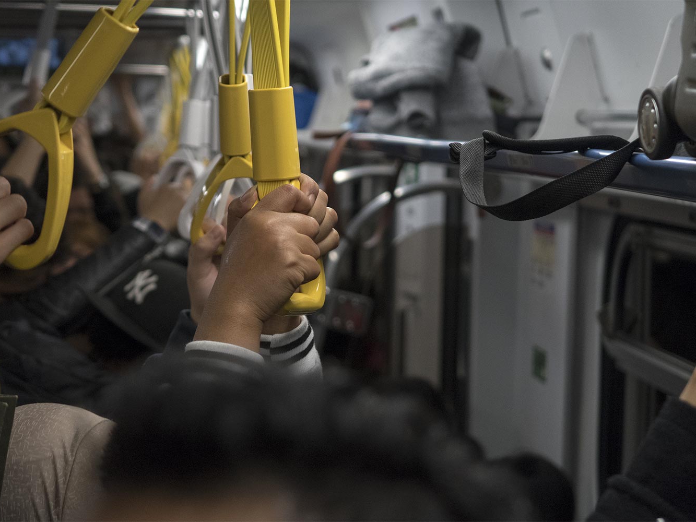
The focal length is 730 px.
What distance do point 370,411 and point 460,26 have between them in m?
1.69

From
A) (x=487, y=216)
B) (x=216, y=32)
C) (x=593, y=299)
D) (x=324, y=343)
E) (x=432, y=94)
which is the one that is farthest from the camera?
(x=324, y=343)

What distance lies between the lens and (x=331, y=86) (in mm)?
4503

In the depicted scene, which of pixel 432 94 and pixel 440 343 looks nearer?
pixel 432 94

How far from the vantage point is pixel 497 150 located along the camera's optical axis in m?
0.68

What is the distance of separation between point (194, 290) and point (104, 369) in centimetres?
51

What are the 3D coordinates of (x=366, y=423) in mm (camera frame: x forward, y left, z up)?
(422, -11, -94)

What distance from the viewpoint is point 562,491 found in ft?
6.78

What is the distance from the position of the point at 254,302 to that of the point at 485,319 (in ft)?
7.68

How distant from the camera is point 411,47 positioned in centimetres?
190

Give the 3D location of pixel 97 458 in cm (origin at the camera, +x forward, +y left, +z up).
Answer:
(56, 19, -15)

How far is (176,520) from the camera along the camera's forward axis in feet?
1.46

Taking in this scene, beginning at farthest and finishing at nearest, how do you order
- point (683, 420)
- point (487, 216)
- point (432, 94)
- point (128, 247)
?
point (487, 216) → point (432, 94) → point (128, 247) → point (683, 420)

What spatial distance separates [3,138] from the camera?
8.50ft

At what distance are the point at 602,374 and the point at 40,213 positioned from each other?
1664mm

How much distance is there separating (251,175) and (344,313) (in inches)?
66.2

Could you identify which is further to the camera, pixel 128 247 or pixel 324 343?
pixel 324 343

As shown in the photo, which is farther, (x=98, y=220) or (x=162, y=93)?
(x=162, y=93)

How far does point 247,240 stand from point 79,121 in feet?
6.30

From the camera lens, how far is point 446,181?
8.09ft

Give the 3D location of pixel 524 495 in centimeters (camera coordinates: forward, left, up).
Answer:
(43, -10, -14)

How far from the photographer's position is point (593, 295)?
2.22 meters

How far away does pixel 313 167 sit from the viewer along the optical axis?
4.05 metres
